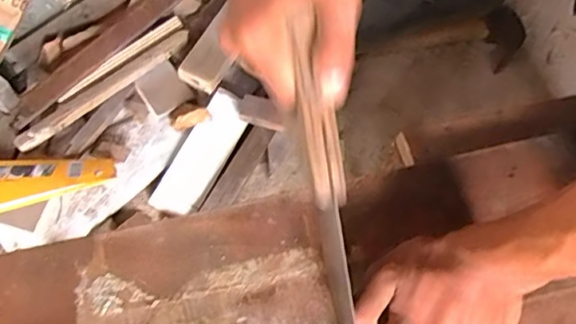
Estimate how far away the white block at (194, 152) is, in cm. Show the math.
Endpoints: (236, 96), (164, 212)
Real size ≈ 17.5 cm
Size in the image = √((236 − 164)² + (212 − 96)²) = 137 px
Focal length ≈ 540 px
Depth = focal length × real size / size in the image = 540 × 17.5 / 137 = 69.0 cm
